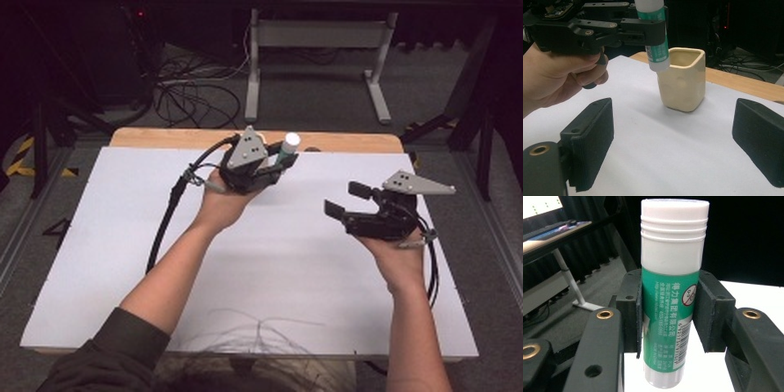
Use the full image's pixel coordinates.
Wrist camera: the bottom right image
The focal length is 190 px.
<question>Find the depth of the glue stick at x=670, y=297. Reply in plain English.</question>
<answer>The depth at the glue stick at x=670, y=297 is 3.5in.</answer>
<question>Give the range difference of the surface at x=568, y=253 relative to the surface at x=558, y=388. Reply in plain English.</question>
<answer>The depth gap between the surface at x=558, y=388 and the farther surface at x=568, y=253 is 78.1in.</answer>
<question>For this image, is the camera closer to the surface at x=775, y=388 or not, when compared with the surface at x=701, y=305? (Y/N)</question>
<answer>Y</answer>
